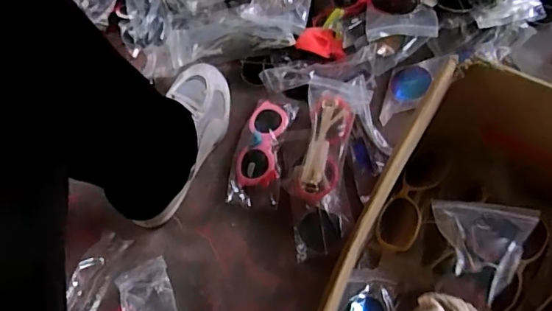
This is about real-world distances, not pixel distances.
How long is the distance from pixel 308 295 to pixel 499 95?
34.5cm

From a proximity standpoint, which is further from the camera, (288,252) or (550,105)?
(288,252)

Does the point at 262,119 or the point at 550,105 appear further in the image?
the point at 262,119

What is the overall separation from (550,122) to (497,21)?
0.259m

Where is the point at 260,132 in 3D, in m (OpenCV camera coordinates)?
(-0.023, -0.033, 0.692)

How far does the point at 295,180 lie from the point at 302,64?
0.173 meters

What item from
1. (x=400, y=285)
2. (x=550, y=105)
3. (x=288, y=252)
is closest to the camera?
(x=550, y=105)

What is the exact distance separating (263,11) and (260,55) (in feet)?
0.218

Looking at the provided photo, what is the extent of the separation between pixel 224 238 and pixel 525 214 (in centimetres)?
38.1

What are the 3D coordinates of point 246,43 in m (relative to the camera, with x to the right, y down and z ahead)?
(-0.043, -0.165, 0.715)

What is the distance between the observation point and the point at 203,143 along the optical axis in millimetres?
710

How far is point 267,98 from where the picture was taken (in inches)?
28.76

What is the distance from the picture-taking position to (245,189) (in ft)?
2.236

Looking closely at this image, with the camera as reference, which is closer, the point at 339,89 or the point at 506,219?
the point at 506,219

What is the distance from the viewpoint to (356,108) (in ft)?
2.201

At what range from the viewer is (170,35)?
2.414ft

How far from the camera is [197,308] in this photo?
2.142 feet

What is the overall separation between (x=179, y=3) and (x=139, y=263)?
0.398 metres

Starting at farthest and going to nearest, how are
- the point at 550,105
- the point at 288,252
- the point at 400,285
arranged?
the point at 288,252
the point at 400,285
the point at 550,105

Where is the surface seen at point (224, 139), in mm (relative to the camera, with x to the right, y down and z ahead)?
(-76, -23, 713)

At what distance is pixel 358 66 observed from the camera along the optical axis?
2.300ft

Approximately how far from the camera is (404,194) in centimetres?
60.3

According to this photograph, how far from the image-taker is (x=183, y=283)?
2.179 feet
